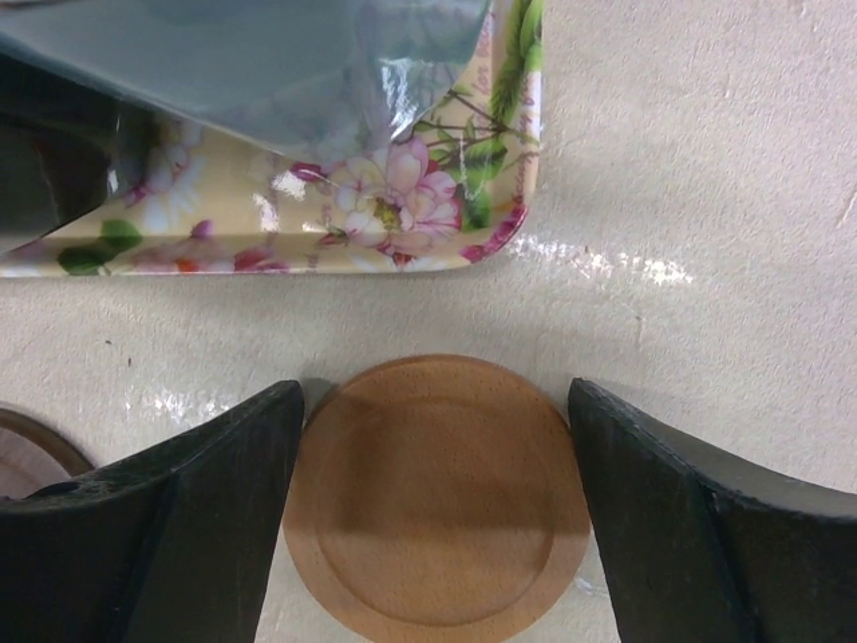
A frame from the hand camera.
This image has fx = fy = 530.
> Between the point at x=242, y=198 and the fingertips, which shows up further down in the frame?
the fingertips
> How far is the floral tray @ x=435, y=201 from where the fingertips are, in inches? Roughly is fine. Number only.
2
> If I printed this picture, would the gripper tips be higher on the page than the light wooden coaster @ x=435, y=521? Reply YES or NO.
YES
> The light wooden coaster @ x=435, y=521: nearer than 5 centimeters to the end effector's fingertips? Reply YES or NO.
YES
